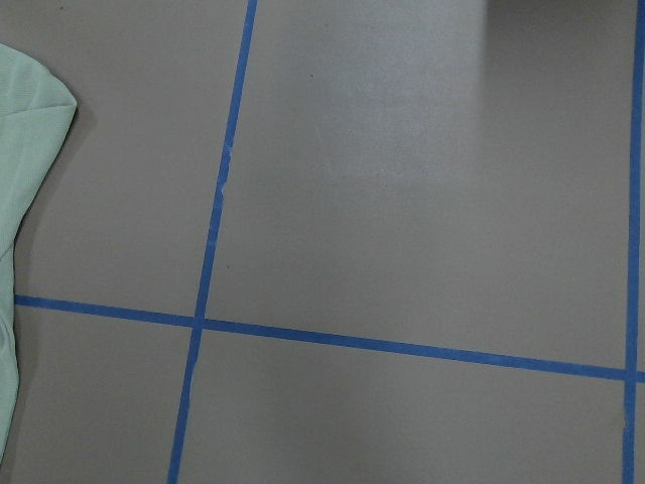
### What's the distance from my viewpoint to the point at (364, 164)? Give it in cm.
about 46.5 cm

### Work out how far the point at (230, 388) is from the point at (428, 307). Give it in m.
about 0.202 m

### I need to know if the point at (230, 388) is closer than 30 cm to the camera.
no

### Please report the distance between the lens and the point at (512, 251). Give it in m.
about 0.442 m

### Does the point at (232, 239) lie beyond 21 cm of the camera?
yes

